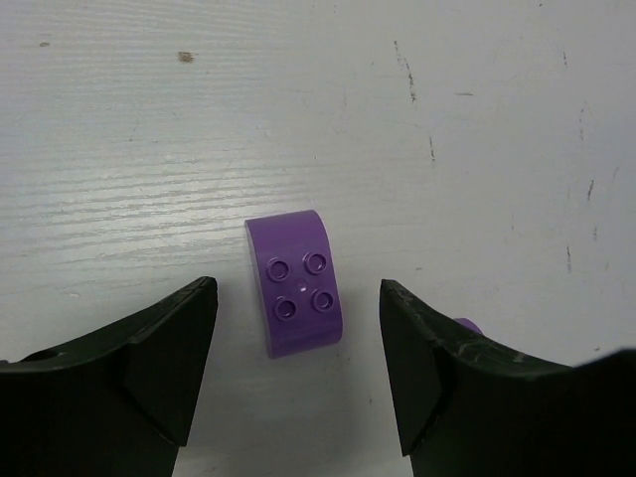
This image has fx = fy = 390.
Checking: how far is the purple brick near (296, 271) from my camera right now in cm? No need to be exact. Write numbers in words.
Sixteen centimetres
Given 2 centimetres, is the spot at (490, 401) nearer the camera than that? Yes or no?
No
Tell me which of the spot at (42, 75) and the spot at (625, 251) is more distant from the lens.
The spot at (625, 251)
